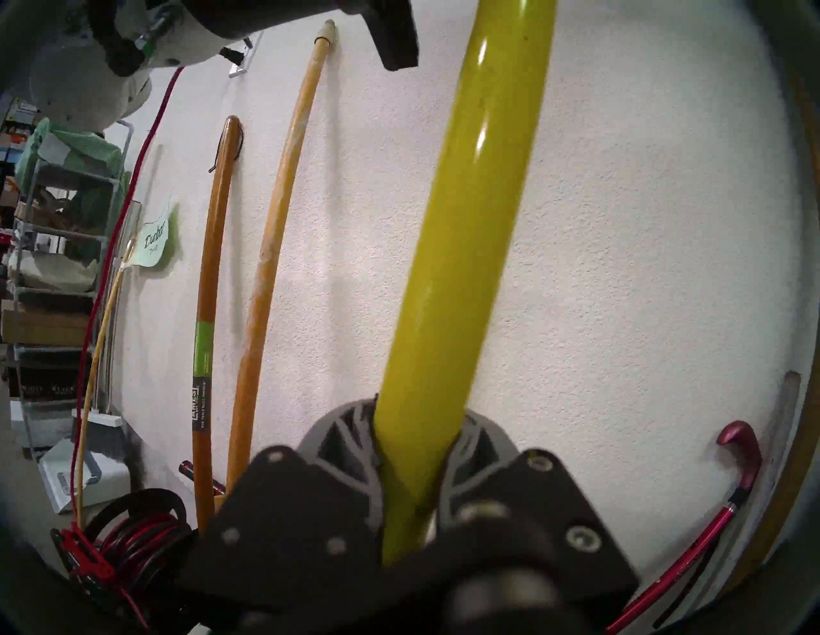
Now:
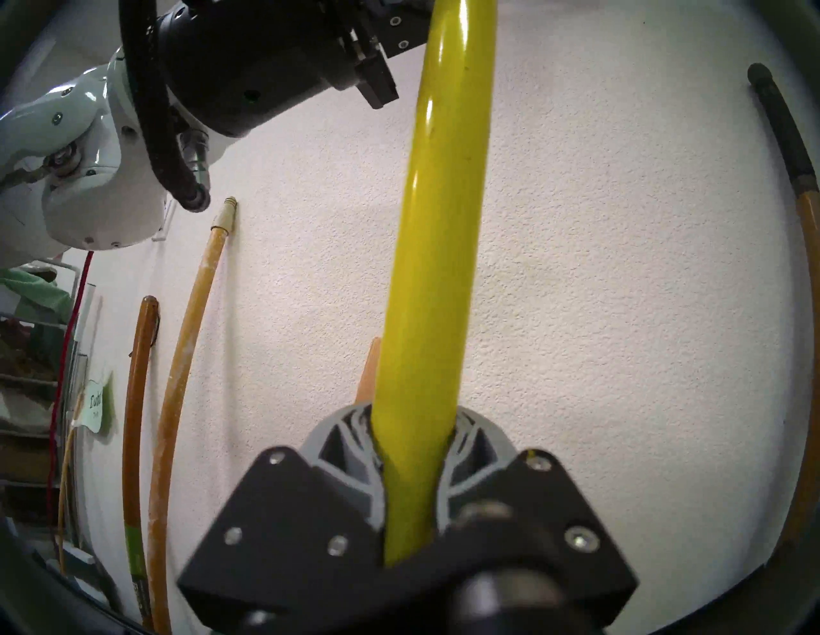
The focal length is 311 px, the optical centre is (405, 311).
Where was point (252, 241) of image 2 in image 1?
[355, 50]
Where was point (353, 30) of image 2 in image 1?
out of view
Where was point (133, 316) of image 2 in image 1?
[206, 147]
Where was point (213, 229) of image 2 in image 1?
[317, 41]
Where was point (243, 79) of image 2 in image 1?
out of view
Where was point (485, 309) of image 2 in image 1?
[584, 81]
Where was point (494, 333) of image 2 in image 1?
[591, 96]
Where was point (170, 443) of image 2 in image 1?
[286, 198]
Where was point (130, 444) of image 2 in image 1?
[212, 244]
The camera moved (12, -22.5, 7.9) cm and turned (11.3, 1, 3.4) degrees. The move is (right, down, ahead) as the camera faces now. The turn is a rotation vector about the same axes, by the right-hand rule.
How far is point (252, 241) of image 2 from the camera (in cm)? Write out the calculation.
Same point in image 1: (355, 50)
Lens distortion: too large to triangulate
Depth by eye ≈ 46.4 cm
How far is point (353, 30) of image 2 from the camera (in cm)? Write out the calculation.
Same point in image 1: out of view, so can't triangulate
Depth by eye ≈ 10.6 cm
